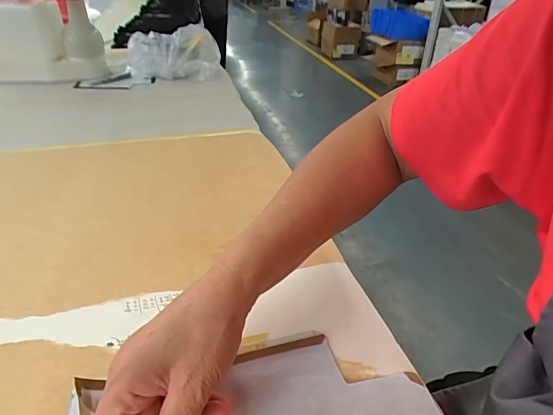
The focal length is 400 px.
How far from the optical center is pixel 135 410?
0.768 feet

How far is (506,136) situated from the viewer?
0.26 metres

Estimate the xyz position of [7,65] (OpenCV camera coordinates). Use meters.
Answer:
(-0.550, -0.289, 0.816)

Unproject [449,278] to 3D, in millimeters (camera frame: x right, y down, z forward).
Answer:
(611, 251, 1414)

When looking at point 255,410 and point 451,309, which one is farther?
point 451,309

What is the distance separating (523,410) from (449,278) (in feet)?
4.02

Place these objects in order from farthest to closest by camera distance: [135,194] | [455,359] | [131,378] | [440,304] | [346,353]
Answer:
[440,304], [455,359], [135,194], [346,353], [131,378]

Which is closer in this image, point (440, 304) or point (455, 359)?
point (455, 359)

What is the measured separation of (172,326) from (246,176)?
33.9cm

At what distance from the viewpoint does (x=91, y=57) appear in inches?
34.07

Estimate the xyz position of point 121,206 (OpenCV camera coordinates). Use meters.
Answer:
(-0.189, -0.002, 0.487)

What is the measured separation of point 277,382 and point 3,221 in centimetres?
36.7

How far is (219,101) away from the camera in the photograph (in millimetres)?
829

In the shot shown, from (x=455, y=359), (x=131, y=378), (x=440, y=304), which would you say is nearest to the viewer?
(x=131, y=378)

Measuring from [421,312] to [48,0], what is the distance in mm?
1306

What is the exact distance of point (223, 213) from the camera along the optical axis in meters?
0.48

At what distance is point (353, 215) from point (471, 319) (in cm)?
114.8

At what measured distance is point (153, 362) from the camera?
0.23 meters

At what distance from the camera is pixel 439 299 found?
135.4 cm

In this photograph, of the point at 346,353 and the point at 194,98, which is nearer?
the point at 346,353

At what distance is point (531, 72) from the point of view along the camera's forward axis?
23.8cm

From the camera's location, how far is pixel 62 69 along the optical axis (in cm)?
85.1

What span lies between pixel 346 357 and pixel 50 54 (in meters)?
0.86
